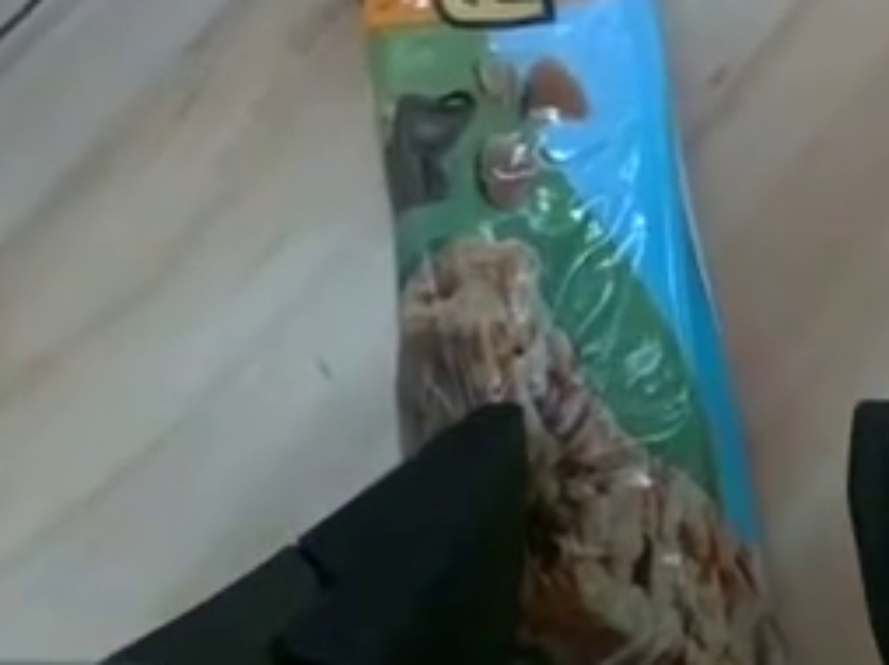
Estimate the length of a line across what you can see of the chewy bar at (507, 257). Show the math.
Physical size ≈ 2.9 cm
Opposite edges: (399, 275), (689, 229)
Size in pixels = sqrt((689 - 399)^2 + (275 - 229)^2) = 294 px
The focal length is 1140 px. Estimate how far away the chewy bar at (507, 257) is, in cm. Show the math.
Distance = focal length * physical size / size in pixels = 1140 * 2.9 / 294 = 11.2 cm
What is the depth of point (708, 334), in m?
0.11
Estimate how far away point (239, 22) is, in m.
0.13
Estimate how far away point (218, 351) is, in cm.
12.5
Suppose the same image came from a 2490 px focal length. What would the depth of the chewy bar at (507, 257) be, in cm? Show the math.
Distance = focal length * physical size / size in pixels = 2490 * 2.9 / 294 = 24.6 cm
